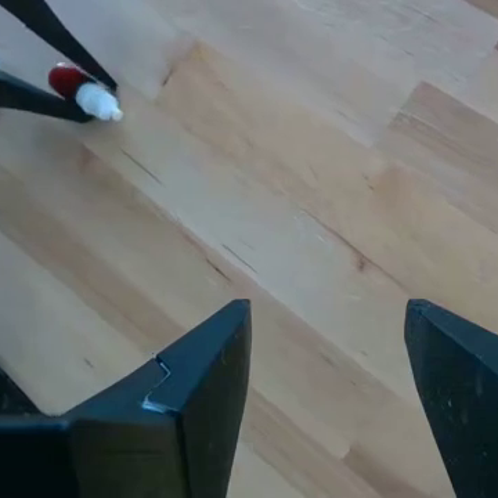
Fingertips to the white cap at 98,103, what's the distance (centimeters)? Answer: ~21.6 cm.
